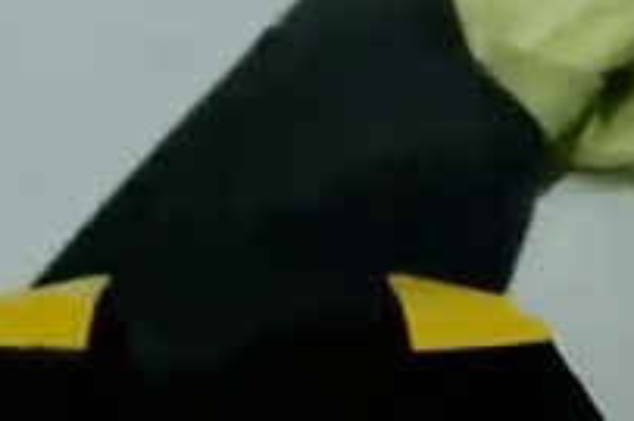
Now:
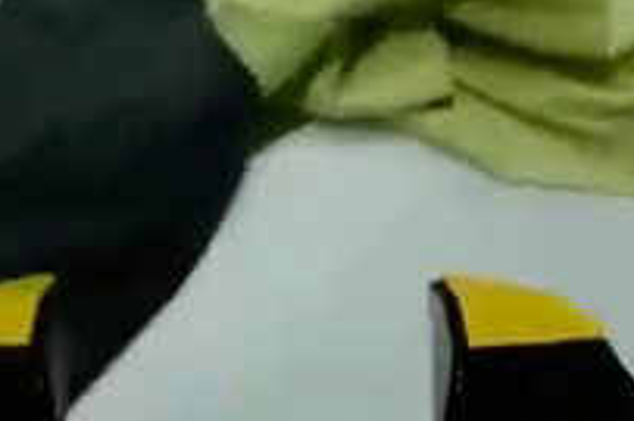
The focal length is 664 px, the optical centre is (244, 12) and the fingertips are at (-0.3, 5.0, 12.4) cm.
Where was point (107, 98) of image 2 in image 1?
[396, 146]
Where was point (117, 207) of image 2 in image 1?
[423, 256]
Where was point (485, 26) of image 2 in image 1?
out of view
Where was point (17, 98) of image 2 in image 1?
[307, 143]
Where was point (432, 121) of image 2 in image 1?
out of view
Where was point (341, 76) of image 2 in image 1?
[602, 127]
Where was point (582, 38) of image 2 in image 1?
out of view
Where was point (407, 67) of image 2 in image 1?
out of view
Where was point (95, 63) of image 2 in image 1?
[375, 111]
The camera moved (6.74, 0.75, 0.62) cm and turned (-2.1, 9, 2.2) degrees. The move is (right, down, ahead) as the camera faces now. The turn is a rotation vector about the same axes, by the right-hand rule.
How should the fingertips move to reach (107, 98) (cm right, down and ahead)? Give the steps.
In image 1: (396, 146)
Lens distortion: small
Without the rotation = (396, 146) rotated by (2.1, -9, -2.2) degrees = (293, 114)
Disparity in x = 293 − 107 = 186 px
Pixels from centre = 293 − 244 = 49 px
Depth = (focal length × move right − pixels from centre × move ahead) / disparity = (664 × 6.74 − 49 × 0.62) / 186 = (4475.36 − 30.38) / 186 = 4444.98 / 186 = 23.9 cm
Right of the camera = (x − centre x) × depth / focal length = (107 − 244) × 23.9 / 664 = -4.9 cm
Down from the camera = (y − centre y) × depth / focal length = (98 − 12) × 23.9 / 664 = 3.1 cm
Offset = (right, down, depth) − fingertips = (-4.9, 3.1, 23.9) − (-0.3, 5.0, 12.4) = (-4.6, -1.9, 11.5) cm
Between the fingers? no
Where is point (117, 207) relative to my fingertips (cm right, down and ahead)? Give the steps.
In image 1: (423, 256)
Lens distortion: too large to triangulate
Depth ≈ 19.8 cm
Right of the camera ≈ -4.0 cm
Down from the camera ≈ 6.1 cm
Offset = (right, down, depth) − fingertips = (-4.0, 6.1, 19.8) − (-0.3, 5.0, 12.4) = (-3.7, 1.1, 7.4) cm
Between the fingers? no
